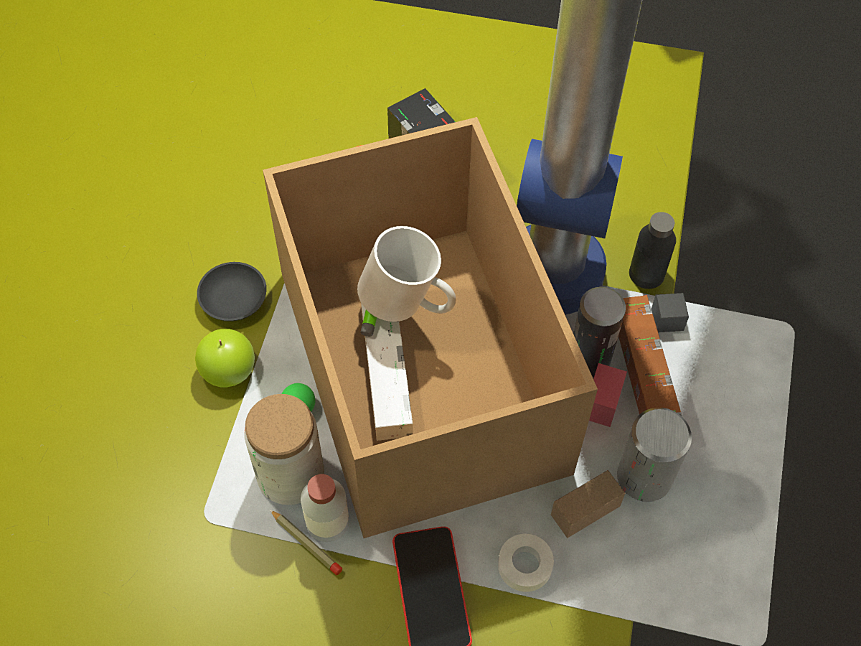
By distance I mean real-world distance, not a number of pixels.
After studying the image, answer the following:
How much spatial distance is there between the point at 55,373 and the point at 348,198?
0.425m

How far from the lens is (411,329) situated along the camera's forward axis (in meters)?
1.511

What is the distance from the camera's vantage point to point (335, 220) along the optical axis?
147.8cm

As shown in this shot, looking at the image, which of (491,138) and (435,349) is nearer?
(435,349)

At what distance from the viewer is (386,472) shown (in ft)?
4.048

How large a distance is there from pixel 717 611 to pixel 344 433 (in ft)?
1.555

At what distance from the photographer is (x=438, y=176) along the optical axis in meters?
1.467

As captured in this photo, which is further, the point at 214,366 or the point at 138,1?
the point at 138,1

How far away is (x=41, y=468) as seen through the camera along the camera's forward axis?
1415 mm

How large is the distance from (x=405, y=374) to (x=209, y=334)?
0.244 meters

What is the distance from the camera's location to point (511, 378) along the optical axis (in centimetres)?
147.6

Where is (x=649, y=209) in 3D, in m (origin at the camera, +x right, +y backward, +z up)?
(0.297, -1.615, 0.153)

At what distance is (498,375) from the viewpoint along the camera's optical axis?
1.478m

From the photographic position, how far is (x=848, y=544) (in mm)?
2075

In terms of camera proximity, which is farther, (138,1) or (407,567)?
(138,1)

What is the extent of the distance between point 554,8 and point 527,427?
170.4 centimetres

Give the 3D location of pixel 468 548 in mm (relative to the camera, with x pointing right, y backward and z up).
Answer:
(44, -1367, -258)
